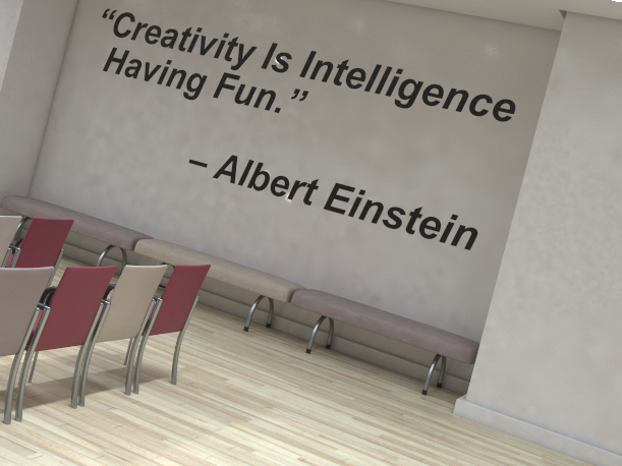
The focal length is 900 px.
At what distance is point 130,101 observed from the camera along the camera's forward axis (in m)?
10.2

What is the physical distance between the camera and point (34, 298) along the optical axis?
481 cm

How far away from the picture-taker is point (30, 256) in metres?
6.59

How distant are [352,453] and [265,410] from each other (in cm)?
76

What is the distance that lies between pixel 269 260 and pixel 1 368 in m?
3.93

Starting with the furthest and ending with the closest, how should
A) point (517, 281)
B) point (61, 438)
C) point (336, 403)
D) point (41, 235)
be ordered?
point (517, 281) → point (336, 403) → point (41, 235) → point (61, 438)

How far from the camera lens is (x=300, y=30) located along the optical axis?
9.33 meters

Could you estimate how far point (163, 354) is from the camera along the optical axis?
719 cm

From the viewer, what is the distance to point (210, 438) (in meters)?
5.56

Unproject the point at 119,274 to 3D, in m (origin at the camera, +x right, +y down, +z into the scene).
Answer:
(-2.11, 0.45, 10.08)

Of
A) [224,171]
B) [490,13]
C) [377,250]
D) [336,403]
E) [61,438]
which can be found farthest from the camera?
[224,171]

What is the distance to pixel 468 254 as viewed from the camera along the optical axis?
28.1ft

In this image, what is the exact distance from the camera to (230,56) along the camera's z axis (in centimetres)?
966

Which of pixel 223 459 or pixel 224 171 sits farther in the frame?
pixel 224 171

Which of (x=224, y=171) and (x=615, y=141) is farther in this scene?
(x=224, y=171)

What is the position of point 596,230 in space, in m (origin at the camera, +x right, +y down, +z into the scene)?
(2.31, -0.02, 7.29)

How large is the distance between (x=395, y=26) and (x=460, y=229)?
2134mm

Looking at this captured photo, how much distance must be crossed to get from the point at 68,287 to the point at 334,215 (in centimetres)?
442

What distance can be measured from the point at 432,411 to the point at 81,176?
506cm

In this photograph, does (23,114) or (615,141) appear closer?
(615,141)

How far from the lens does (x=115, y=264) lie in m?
10.1

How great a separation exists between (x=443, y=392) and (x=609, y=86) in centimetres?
313

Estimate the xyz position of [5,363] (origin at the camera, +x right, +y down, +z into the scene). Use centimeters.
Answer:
(-198, 84, 596)
